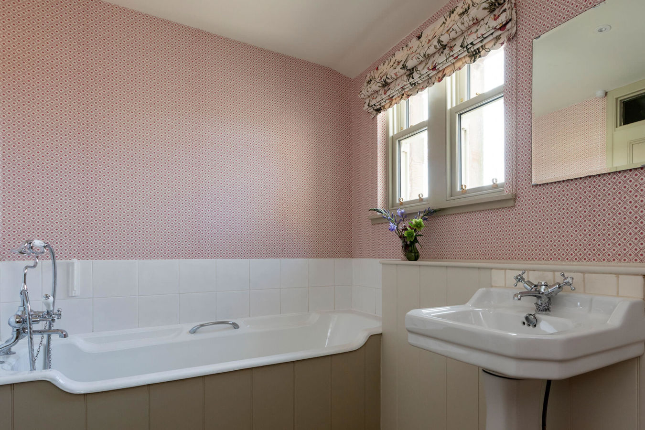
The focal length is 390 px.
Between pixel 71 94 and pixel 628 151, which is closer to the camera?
pixel 628 151

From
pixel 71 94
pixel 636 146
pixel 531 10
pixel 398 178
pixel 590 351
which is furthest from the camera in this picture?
pixel 398 178

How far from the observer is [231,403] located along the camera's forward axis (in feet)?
5.92

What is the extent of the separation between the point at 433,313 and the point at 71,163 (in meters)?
2.17

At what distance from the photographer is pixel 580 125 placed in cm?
159

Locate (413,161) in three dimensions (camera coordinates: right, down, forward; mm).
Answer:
(659, -391, 2871)

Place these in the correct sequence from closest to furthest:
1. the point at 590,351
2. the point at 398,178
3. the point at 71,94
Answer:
the point at 590,351 → the point at 71,94 → the point at 398,178

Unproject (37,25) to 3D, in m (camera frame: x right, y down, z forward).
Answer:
(-1.64, -1.09, 2.27)

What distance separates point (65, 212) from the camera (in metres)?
2.28

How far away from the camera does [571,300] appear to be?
136cm

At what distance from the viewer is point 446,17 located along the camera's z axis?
2.20 m

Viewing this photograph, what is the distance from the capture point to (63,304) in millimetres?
2225

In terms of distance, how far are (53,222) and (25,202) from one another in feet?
0.56

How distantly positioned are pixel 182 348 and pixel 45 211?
1.10 meters

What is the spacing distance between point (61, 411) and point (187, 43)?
2.25 meters

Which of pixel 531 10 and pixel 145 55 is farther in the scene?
pixel 145 55

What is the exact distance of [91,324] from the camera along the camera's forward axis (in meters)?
2.29

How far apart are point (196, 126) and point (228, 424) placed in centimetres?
185

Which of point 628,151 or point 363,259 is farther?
point 363,259

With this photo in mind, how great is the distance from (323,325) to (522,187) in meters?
1.69

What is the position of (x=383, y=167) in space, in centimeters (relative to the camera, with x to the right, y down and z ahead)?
(47, -37, 304)

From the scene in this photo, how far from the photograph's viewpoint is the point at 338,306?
315 cm

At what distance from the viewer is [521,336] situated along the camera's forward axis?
101cm
